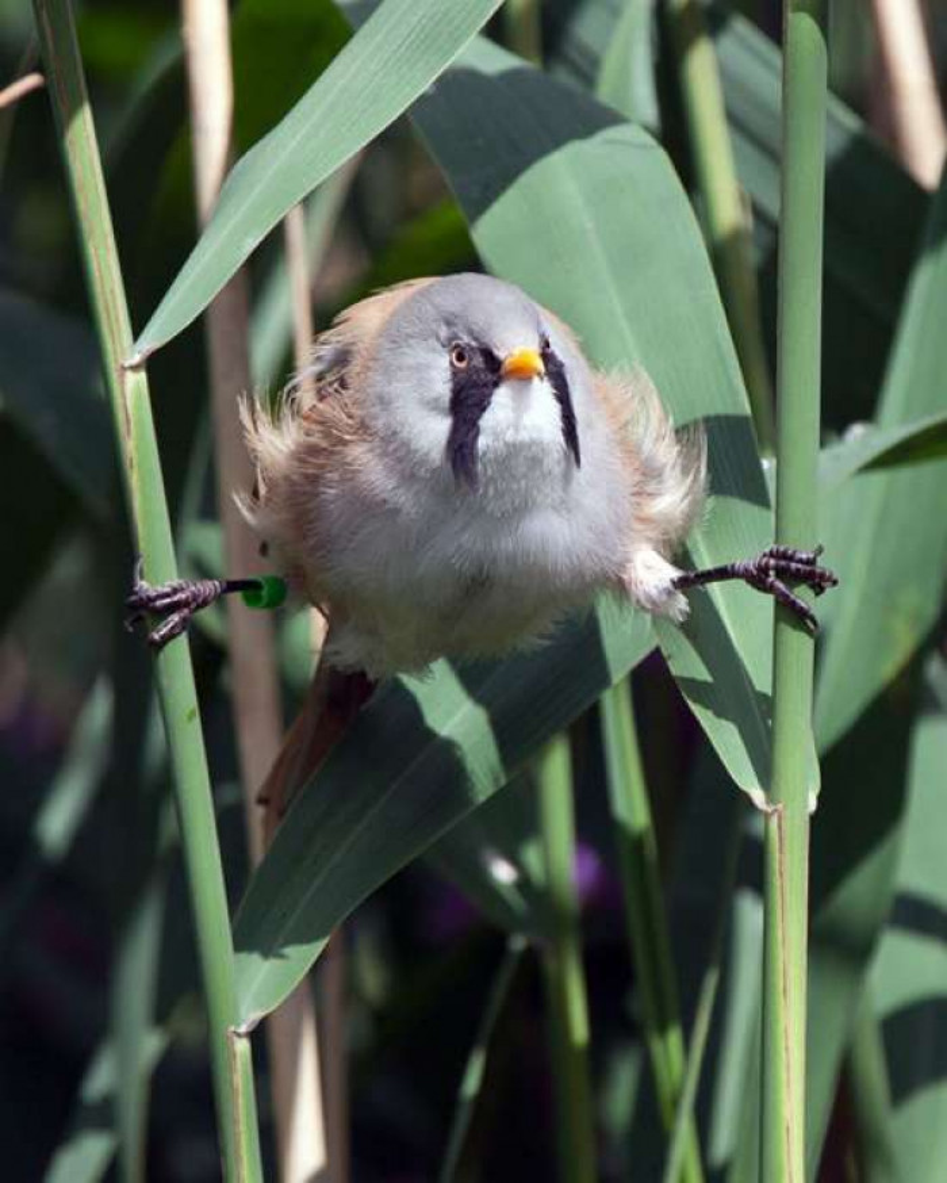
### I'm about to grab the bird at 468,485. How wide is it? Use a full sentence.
In reality, the bird at 468,485 is 1.9 inches wide.

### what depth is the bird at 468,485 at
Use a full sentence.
The distance from the camera to the bird at 468,485 is 14.2 inches.

